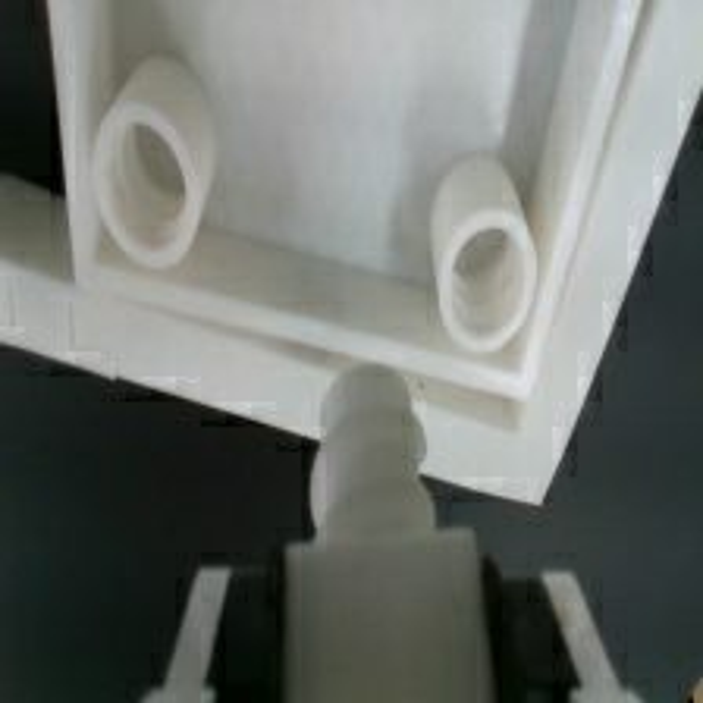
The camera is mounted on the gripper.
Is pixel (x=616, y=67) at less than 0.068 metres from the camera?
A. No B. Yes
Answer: A.
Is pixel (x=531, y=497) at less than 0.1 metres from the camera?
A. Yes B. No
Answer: B.
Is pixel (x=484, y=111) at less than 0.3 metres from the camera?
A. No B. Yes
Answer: B.
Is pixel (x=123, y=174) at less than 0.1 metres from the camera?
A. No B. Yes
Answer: A.
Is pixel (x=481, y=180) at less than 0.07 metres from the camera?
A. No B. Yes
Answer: A.
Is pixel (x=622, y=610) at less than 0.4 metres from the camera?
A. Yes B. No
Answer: A.
